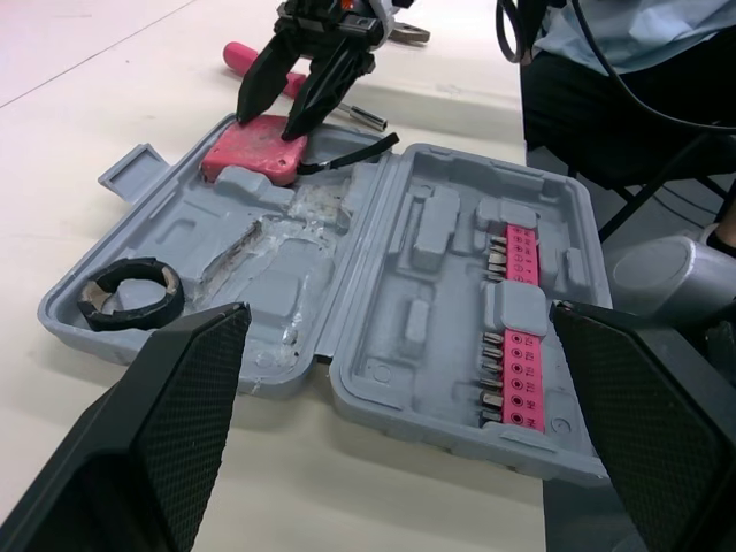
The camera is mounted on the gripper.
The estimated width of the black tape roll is 4.5 cm.
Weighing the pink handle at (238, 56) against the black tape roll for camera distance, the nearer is the black tape roll.
